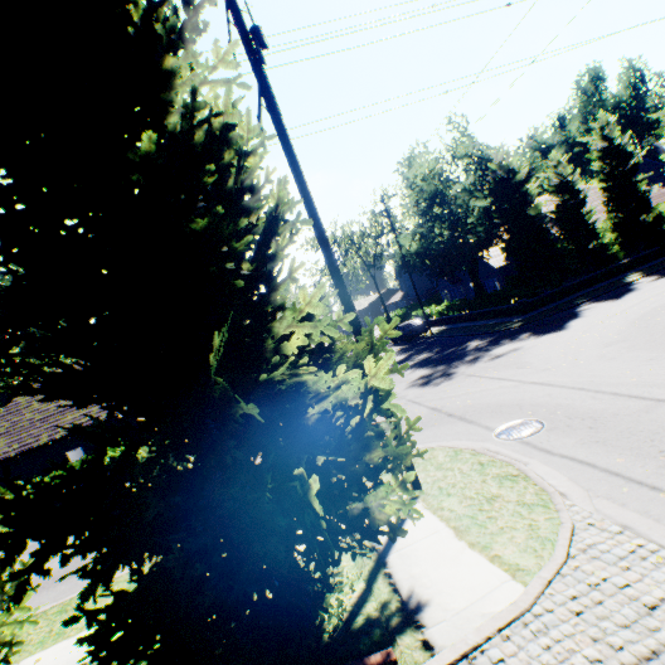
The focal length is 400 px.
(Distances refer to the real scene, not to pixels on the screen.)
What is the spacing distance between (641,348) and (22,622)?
15247 millimetres

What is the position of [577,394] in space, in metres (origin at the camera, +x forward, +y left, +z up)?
(10.17, -6.28, -1.62)

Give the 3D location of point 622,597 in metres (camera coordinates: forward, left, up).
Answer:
(4.24, -3.17, -2.90)

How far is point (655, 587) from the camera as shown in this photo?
4.20 m

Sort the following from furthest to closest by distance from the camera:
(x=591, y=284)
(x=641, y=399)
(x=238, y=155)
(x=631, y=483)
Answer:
(x=591, y=284) > (x=641, y=399) > (x=631, y=483) > (x=238, y=155)

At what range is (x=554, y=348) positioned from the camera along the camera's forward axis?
15311 mm

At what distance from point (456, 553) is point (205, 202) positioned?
6175mm

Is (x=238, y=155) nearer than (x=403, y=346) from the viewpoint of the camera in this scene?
Yes

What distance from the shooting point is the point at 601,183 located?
2892 cm

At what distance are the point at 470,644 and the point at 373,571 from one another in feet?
6.85

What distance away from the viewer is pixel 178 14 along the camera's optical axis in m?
5.66

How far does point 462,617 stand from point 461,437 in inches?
231

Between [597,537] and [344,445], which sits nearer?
[344,445]

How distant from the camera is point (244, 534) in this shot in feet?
13.4

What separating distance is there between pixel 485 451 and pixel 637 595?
459 centimetres

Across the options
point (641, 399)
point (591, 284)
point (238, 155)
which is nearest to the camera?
point (238, 155)

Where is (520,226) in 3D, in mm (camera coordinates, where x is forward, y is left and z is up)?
(26943, -12537, 7000)

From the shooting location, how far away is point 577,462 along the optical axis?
23.5 ft

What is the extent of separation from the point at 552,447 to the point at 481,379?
686cm

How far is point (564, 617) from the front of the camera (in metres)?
4.26

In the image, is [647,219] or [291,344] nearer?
[291,344]

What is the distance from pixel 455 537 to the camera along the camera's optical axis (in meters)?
6.26

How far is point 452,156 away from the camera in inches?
1177
